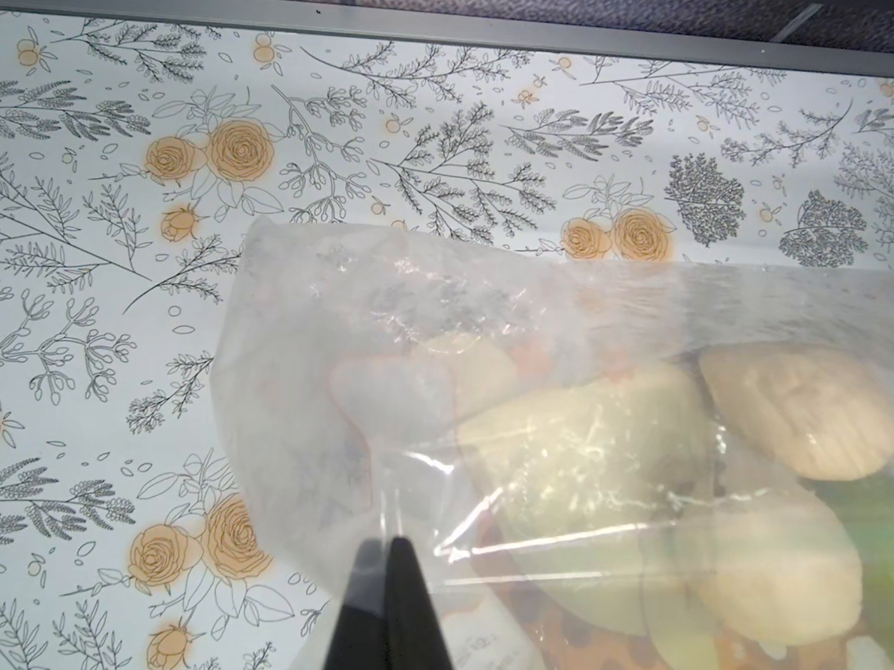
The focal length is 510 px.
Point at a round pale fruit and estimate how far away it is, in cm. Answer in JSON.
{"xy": [802, 399], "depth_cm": 23.8}
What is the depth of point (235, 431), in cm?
26.9
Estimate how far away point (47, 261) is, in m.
0.280
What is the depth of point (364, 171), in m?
0.319
